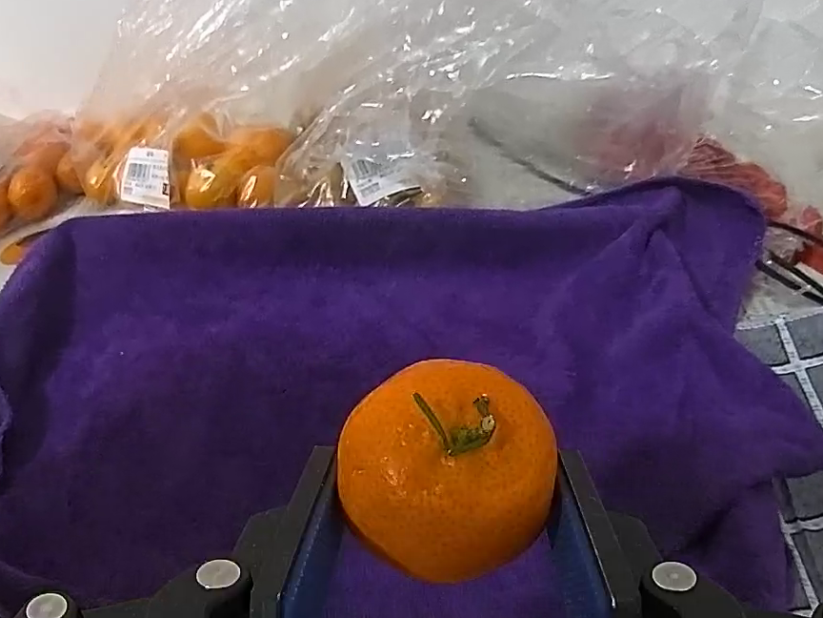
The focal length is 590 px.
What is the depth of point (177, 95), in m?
0.33
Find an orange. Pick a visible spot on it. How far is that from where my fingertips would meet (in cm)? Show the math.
Where the fingertips would meet: at (450, 476), depth ≈ 12.9 cm
Orange: at (448, 450), depth ≈ 9.5 cm
Ahead = object depth − fingertip depth = 9.5 − 12.9 = -3.4 cm
Right of the fingertips ≈ -0.1 cm
Down from the fingertips ≈ -1.4 cm
Straight-line distance = √(ahead² + right² + down²) = √((-3.4)² + (-0.1)² + (-1.4)²) = 3.7 cm
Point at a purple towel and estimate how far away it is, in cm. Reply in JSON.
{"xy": [173, 360], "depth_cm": 25.3}
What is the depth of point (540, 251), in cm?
27.7
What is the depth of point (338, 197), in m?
0.31
